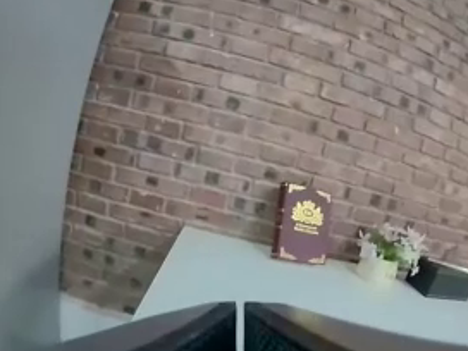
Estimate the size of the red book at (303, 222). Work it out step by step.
Real size ≈ 21.0 cm
Edge pixels: (299, 260), (308, 188)
Apparent size = sqrt((308 - 299)^2 + (260 - 188)^2) = 73 px
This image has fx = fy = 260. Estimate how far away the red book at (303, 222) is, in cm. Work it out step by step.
Depth = focal length * real size / apparent size = 260 * 21.0 / 73 = 74.8 cm
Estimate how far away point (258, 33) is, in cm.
74.2
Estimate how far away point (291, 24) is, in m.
0.74
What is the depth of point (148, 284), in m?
0.82
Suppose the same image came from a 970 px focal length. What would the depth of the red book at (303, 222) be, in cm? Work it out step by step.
Depth = focal length * real size / apparent size = 970 * 21.0 / 73 = 279.0 cm
